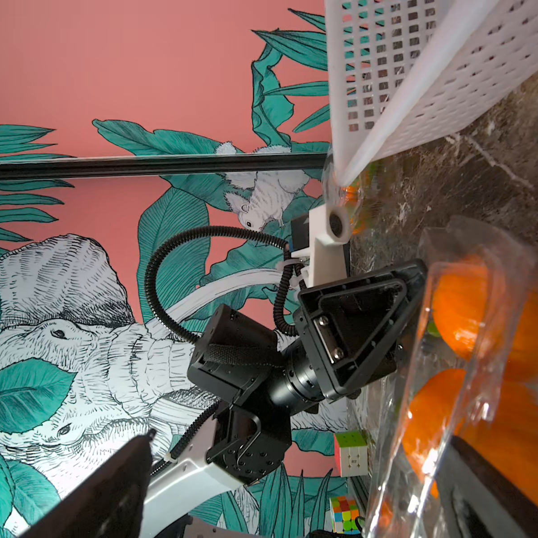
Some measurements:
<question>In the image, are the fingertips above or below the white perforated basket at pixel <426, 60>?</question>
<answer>below</answer>
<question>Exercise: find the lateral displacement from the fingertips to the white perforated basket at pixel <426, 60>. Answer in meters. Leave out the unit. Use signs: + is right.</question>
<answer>+0.049</answer>
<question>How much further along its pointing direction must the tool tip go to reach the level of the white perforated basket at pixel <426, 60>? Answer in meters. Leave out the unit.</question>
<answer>0.073</answer>
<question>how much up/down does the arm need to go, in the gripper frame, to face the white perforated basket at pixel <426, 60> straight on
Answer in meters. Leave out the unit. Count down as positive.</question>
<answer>-0.105</answer>
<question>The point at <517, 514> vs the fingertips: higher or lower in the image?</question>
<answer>lower</answer>
